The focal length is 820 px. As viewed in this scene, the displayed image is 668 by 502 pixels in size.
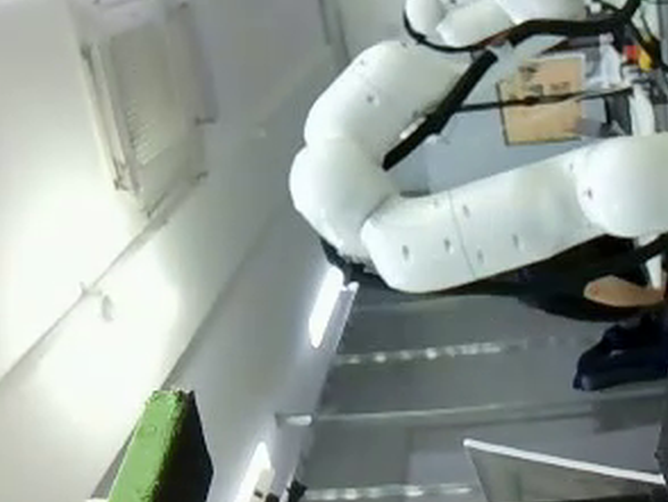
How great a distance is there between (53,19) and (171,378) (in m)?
1.374

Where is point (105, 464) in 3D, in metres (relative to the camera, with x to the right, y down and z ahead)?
(-0.739, 0.694, 2.558)

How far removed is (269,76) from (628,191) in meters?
3.852

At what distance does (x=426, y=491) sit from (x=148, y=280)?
1661 millimetres

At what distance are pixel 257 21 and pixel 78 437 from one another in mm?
2670

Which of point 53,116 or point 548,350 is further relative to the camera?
point 548,350

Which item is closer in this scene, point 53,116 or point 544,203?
point 544,203

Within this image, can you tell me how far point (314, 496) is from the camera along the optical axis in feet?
12.392

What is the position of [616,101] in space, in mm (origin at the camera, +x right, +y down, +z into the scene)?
(1013, -531, 2814)

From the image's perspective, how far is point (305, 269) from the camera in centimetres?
466.4

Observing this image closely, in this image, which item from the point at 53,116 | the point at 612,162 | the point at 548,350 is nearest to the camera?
the point at 612,162

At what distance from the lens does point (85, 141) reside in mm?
2657

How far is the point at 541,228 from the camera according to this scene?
0.877 metres

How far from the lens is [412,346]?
4777 mm

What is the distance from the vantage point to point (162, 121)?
3.193m

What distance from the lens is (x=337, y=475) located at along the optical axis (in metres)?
3.900

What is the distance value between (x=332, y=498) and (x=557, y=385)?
1.365 m

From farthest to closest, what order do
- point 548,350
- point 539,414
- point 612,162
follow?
point 548,350 → point 539,414 → point 612,162

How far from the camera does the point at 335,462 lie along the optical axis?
13.070 ft

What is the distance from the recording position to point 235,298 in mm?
3730

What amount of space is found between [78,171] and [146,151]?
0.470 meters

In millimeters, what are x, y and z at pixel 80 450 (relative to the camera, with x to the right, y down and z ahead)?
(-784, 623, 2438)

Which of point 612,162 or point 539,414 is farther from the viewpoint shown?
point 539,414
